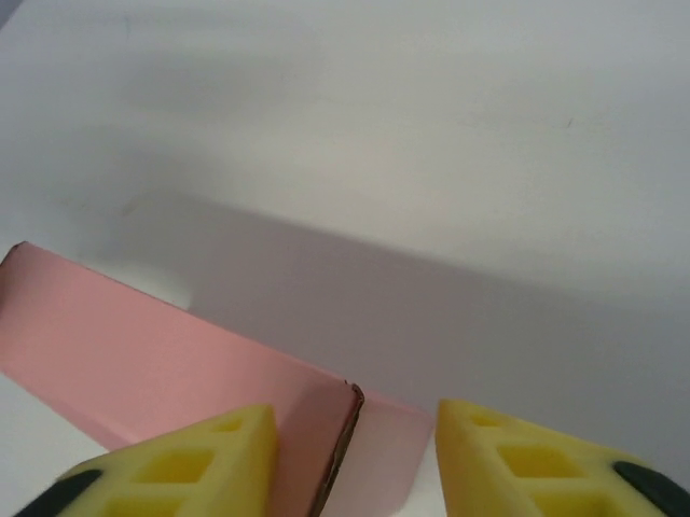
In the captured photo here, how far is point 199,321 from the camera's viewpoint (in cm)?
12.0

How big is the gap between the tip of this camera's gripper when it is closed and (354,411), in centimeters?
0.2

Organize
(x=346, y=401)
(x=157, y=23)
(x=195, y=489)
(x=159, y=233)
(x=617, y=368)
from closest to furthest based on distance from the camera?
(x=195, y=489) → (x=346, y=401) → (x=617, y=368) → (x=159, y=233) → (x=157, y=23)

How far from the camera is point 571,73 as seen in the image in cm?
22.2

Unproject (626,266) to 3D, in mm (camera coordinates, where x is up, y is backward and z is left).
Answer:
(-4, -177, -119)

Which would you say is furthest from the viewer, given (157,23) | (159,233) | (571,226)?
(157,23)

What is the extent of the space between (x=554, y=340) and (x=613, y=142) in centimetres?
10.2

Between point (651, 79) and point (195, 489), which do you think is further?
point (651, 79)

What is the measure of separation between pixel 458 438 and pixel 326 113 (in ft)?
0.77

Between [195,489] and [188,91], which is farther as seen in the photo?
[188,91]

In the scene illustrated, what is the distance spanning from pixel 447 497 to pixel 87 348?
0.11 m

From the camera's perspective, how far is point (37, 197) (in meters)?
0.34

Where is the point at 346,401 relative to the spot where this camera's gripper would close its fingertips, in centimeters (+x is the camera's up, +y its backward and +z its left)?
(0.3, -0.2, 0.1)

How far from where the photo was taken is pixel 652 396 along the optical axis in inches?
6.18

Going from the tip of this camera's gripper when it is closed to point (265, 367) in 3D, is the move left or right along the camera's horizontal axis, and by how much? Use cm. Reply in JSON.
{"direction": "left", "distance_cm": 2.2}

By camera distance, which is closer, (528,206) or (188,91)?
(528,206)

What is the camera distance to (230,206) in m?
0.27

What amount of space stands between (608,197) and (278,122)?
20.0 cm

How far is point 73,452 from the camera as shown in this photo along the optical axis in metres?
0.23

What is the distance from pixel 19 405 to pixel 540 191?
12.94 inches

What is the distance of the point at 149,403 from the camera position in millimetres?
115

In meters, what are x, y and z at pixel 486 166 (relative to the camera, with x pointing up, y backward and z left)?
(0.048, -0.218, -0.072)

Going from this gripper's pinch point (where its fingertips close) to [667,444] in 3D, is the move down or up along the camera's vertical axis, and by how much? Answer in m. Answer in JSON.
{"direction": "down", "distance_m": 0.031}

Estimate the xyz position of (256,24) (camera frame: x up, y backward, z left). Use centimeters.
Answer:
(18.9, -33.7, 7.4)

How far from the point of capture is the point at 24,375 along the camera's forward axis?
138 mm

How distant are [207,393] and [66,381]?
5.4 centimetres

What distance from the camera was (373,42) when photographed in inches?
11.11
